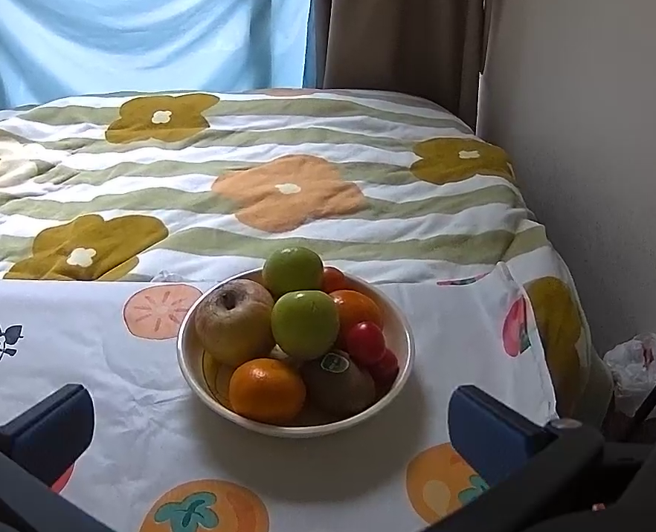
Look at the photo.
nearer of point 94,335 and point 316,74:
Point 94,335.
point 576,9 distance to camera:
105 centimetres.
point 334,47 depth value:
157 centimetres.
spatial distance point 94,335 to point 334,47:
132 centimetres.
